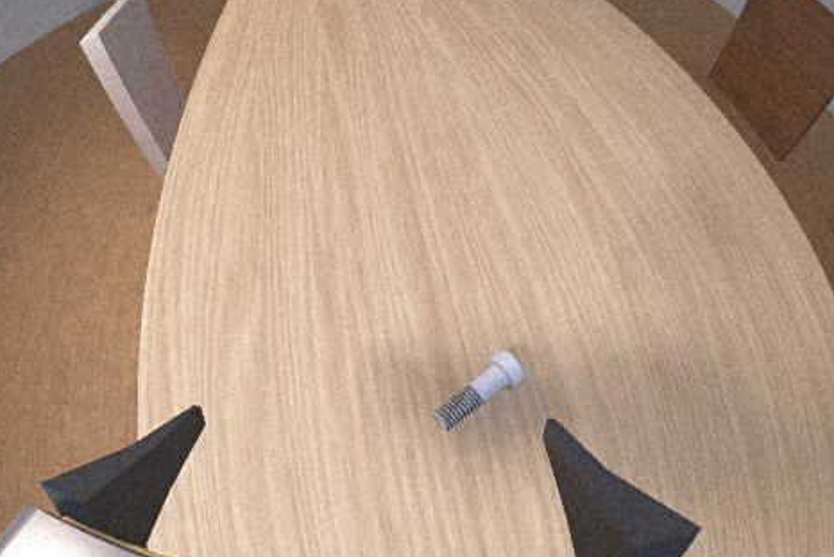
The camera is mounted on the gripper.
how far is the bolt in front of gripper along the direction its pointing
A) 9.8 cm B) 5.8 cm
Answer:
B
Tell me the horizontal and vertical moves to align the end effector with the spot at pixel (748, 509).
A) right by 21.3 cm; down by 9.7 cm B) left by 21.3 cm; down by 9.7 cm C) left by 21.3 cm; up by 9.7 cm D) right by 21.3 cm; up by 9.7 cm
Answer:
A
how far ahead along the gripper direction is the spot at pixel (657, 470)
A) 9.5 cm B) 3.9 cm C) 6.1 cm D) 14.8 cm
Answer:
B
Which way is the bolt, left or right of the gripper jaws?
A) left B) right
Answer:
B
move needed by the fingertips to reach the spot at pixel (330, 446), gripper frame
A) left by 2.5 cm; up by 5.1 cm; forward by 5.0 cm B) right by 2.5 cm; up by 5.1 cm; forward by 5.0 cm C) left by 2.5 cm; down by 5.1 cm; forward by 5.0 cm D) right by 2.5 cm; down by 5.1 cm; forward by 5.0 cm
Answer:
C
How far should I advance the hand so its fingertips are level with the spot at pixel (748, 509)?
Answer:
1.4 cm
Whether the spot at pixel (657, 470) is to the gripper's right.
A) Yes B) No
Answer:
A
